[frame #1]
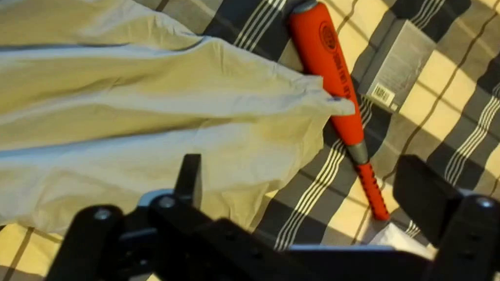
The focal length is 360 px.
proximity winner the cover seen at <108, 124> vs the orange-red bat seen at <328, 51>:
The cover.
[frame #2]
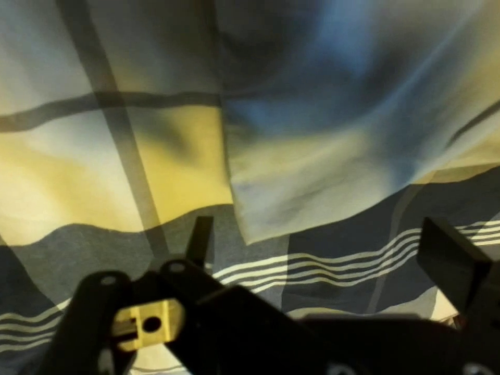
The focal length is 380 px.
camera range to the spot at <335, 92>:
0.138 m.
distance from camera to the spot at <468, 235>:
0.286 m.
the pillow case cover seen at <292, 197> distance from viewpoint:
0.180 m.
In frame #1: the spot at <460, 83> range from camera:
0.847 m.
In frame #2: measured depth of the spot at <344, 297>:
0.310 m.
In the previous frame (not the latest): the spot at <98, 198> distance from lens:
0.567 m.
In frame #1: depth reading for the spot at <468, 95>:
0.869 m.
